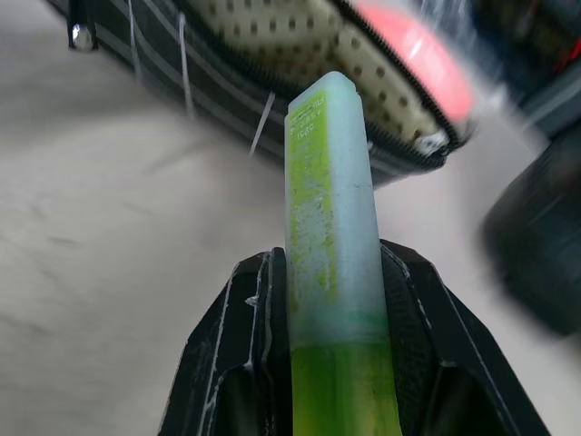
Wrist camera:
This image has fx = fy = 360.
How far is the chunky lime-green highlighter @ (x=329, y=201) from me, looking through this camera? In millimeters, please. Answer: Close to 87 millimeters.
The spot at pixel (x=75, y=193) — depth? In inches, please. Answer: Looks like 7.0 inches.
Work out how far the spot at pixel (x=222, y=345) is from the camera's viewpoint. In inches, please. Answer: It's roughly 2.4 inches from the lens.
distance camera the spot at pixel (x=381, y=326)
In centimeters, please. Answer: That's 7.2 centimeters.
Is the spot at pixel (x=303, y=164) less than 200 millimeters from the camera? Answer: Yes
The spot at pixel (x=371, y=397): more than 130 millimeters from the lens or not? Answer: No
